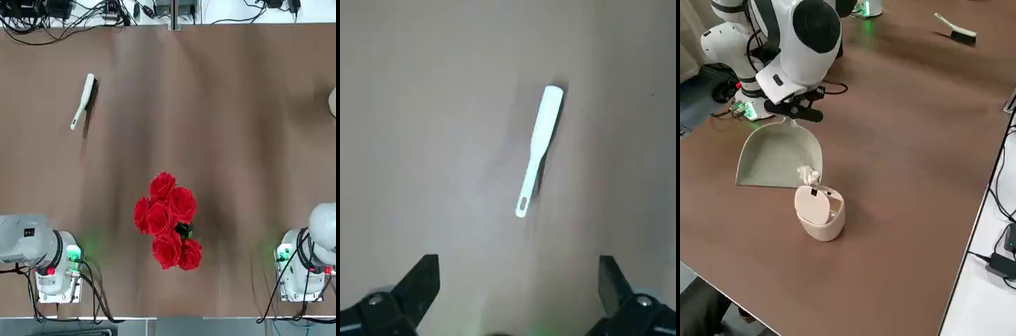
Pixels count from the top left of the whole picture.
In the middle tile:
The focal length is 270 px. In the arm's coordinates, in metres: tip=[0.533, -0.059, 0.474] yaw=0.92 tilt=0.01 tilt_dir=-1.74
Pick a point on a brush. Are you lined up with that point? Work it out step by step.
Brush: pixel (539, 144)
Where the gripper would land: (536, 169)
Offset right in the image ~ 0.008 m
Offset up in the image ~ 0.052 m
Image right, in the arm's axes = (cos(yaw), sin(yaw)) = (cos(0.92), sin(0.92)) = (0.606, 0.796)
Image up, in the arm's axes = (-sin(yaw), cos(yaw)) = (-0.796, 0.606)
Move = offset right * image right + offset up * image up = 0.008 * (0.606, 0.796) + 0.052 * (-0.796, 0.606) = (-0.037, 0.038) m
Target = tip + move = (0.533, -0.059) + (-0.037, 0.038) = (0.496, -0.021) m
Distance to move = sqrt((-0.037)**2 + 0.038**2) = 0.053 m
Lined up (within 0.02 m)? 0.053 >= 0.02, so no
